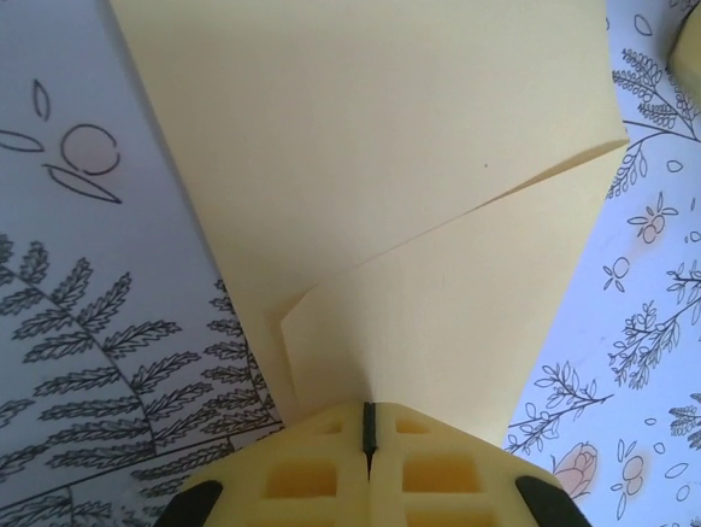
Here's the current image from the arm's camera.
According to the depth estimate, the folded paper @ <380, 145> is 86mm from the camera.
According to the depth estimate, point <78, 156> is 67mm from the camera.
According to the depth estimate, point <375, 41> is 82mm from the camera.
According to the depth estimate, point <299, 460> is 71mm from the camera.
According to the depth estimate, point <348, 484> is 63mm from the camera.
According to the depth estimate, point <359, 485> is 62mm from the camera.
